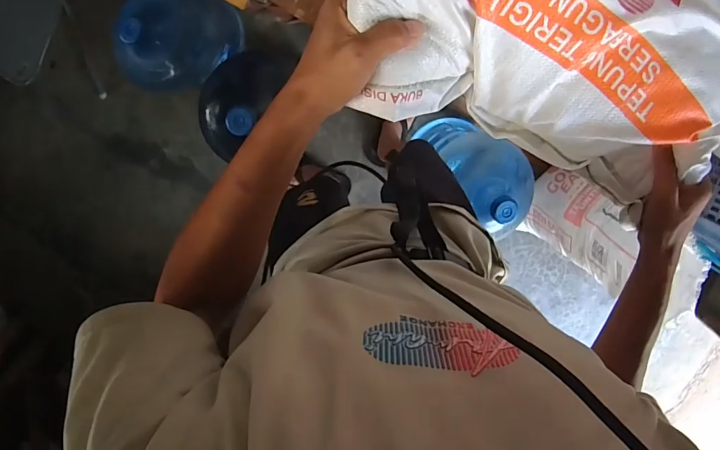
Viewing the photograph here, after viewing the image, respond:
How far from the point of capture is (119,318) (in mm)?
264

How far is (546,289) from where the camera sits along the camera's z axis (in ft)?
4.825

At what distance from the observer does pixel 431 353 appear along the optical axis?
22.2 cm

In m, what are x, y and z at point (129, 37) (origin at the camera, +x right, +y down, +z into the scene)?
(-0.438, -0.340, 0.668)

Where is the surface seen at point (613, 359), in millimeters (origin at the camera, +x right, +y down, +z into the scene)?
(248, 139, 359)

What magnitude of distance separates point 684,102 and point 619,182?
0.100 meters

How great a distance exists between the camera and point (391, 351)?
22.1cm

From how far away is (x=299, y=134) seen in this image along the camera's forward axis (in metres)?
0.304

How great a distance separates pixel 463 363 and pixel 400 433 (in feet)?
0.201

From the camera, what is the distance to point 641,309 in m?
0.341

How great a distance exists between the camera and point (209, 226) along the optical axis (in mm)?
316

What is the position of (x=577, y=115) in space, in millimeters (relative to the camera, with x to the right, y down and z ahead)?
(181, -88, 318)

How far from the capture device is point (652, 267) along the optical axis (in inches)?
13.00

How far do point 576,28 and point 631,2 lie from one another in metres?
0.052

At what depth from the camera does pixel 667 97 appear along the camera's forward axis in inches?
10.92
